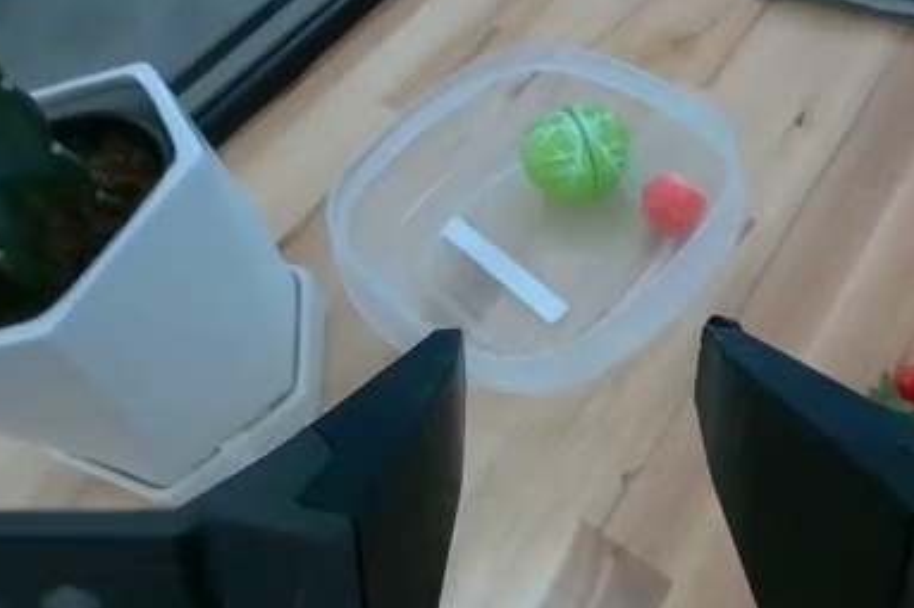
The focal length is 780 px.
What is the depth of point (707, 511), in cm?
29.3
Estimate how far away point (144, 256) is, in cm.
25.1
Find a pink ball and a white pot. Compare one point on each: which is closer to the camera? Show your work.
Pink ball: at (674, 203), depth: about 35.0 cm
White pot: at (153, 380), depth: about 27.4 cm
Compare the depths: 27.4 < 35.0
Answer: white pot
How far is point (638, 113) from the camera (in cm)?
39.2
